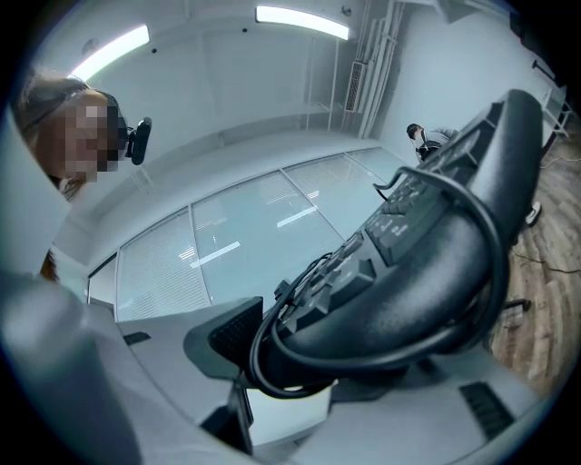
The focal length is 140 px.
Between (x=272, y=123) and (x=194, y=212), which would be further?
(x=272, y=123)

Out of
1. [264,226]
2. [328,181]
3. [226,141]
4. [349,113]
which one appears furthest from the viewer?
[349,113]

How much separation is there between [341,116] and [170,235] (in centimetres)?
336.4

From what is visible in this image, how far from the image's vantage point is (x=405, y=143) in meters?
1.712

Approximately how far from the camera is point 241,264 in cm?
93.1

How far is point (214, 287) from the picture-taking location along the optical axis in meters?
0.831

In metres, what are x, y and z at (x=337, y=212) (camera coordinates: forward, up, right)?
(1.199, 0.187, 0.398)

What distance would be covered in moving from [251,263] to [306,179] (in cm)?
106.3

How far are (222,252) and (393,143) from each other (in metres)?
3.119

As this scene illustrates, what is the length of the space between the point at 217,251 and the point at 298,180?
1072 millimetres

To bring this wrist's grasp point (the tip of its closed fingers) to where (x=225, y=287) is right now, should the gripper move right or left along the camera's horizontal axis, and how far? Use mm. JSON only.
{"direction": "left", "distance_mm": 450}

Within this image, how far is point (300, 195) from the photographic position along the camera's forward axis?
1.310m

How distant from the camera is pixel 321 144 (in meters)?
1.885

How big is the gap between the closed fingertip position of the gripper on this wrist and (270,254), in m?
0.892

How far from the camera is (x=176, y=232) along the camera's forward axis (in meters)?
1.062

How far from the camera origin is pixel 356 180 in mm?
1476

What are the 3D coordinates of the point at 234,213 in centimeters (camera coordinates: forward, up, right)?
(117.4, 17.8, -52.8)

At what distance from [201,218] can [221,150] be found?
4.486 feet

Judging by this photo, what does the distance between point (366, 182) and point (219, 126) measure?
2.122 meters

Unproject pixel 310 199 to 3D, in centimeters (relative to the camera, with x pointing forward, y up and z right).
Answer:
(128.7, 32.9, 17.0)

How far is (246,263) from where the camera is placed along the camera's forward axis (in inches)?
36.76

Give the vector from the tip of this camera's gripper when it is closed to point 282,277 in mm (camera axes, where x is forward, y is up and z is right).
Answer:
(787, -241, -63)

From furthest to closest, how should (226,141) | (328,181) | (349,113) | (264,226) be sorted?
(349,113) → (226,141) → (328,181) → (264,226)

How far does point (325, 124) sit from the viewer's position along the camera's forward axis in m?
2.298

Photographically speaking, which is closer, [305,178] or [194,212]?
[194,212]

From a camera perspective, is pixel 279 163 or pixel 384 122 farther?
pixel 384 122

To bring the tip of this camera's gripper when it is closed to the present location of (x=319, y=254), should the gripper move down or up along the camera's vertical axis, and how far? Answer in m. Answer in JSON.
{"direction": "down", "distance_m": 0.102}
